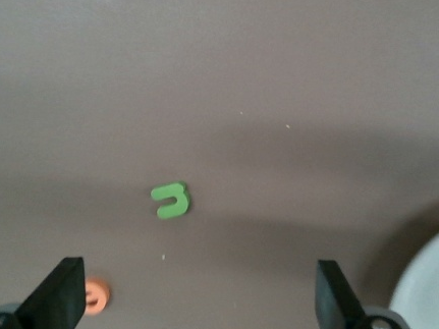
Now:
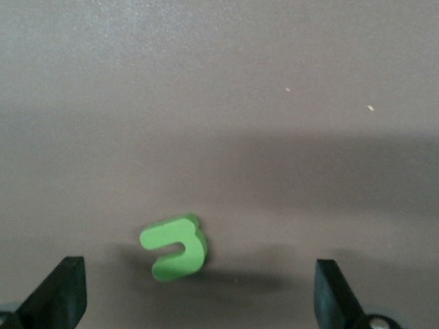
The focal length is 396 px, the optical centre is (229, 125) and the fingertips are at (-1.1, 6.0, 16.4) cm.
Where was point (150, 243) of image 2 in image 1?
[156, 196]
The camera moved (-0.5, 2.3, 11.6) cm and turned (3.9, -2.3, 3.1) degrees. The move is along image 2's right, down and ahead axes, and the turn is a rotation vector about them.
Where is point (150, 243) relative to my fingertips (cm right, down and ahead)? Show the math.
Match in image 1: (156, 196)
Lens distortion: small
With the camera's turn undone = (156, 196) rotated by (-3.9, 2.3, -3.1) degrees = (176, 227)
Disparity in x = 176 - 150 = 26 px
Pixels from centre = 176 - 229 = -53 px
Depth = (focal length * move right - pixels from centre * move ahead) / disparity = (396 * (-0.5) - (-53) * 11.6) / 26 = (-198 - (-614.8)) / 26 = 416.8 / 26 = 16.0 cm
Right of the camera = (x - centre x) * depth / focal length = (150 - 229) * 16.0 / 396 = -3.2 cm
Down from the camera = (y - centre y) * depth / focal length = (243 - 125) * 16.0 / 396 = 4.8 cm
Offset = (right, down, depth) - fingertips = (-3.2, 4.8, 16.0) - (-1.1, 6.0, 16.4) = (-2.1, -1.2, -0.4) cm
Between the fingers? maybe
